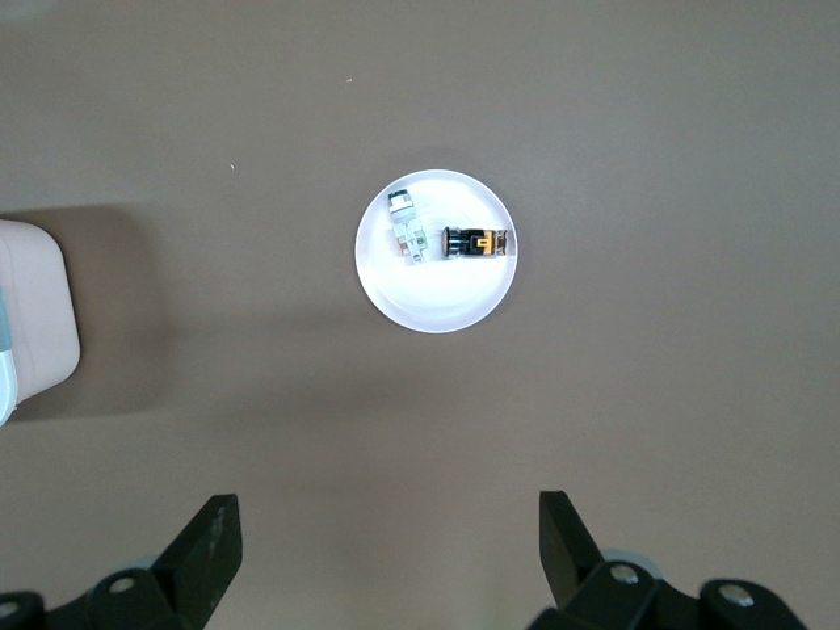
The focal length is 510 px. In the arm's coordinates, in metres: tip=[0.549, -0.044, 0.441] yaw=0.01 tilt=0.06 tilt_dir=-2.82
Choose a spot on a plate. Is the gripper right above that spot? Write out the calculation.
Plate: pixel (441, 294)
Spot straight below the gripper: (432, 317)
Error right in the picture ~ 0.011 m
Error up in the picture ~ 0.026 m
Picture right, in the arm's axes = (cos(yaw), sin(yaw)) = (cos(0.01), sin(0.01)) = (1.000, 0.010)
Picture up, in the arm's axes = (-sin(yaw), cos(yaw)) = (-0.010, 1.000)
Move = error right * picture right + error up * picture up = 0.011 * (1.000, 0.010) + 0.026 * (-0.010, 1.000) = (0.011, 0.026) m
Target = tip + move = (0.549, -0.044) + (0.011, 0.026) = (0.560, -0.018) m
Distance to move = sqrt(0.011**2 + 0.026**2) = 0.028 m
Lined up (within 0.02 m)? 0.028 >= 0.02, so no
